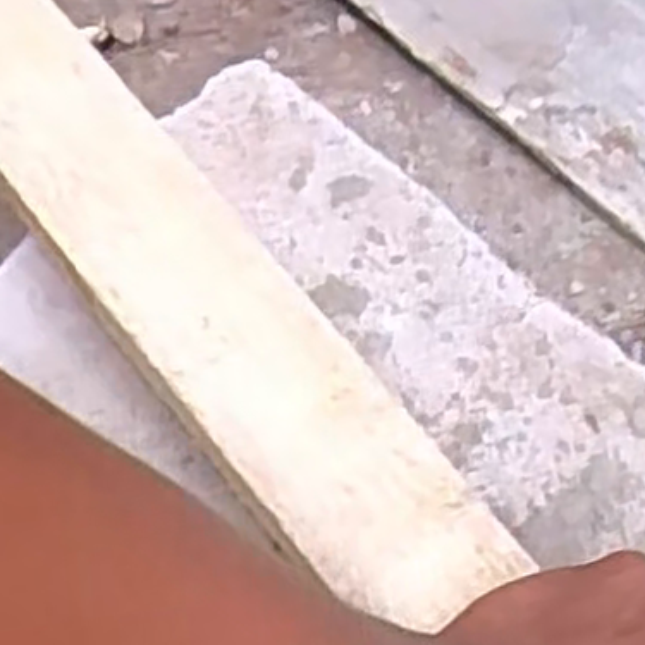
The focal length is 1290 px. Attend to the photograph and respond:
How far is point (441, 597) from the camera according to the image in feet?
1.226

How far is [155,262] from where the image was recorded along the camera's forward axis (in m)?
0.440

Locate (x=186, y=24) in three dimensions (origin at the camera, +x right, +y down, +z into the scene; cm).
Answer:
(-6.7, -14.7, 67.0)

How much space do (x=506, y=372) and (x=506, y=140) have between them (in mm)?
177

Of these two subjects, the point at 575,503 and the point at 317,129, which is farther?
the point at 317,129

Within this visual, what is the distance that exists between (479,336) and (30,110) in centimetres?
17.6

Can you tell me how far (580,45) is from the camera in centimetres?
60.1

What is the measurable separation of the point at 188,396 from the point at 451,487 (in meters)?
0.089

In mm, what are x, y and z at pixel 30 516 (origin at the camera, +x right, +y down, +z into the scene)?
(-53, 35, 236)

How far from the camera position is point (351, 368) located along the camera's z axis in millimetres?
416

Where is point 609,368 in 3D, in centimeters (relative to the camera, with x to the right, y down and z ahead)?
(10.0, 1.6, 44.7)

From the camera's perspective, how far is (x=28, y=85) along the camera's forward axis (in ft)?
1.559

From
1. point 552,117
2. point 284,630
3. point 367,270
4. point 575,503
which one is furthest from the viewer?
point 552,117

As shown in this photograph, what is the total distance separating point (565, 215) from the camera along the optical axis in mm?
578

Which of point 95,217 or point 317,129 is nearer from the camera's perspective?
point 95,217

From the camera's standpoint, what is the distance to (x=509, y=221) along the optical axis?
0.577 meters

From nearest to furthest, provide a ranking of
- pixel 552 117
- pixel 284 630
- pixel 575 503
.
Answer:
pixel 284 630 → pixel 575 503 → pixel 552 117

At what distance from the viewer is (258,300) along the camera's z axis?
1.414ft

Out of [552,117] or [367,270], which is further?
[552,117]

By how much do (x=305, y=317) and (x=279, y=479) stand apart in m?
0.058

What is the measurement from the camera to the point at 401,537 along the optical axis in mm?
384

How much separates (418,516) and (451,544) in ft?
0.044

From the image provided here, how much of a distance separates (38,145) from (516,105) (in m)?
0.228
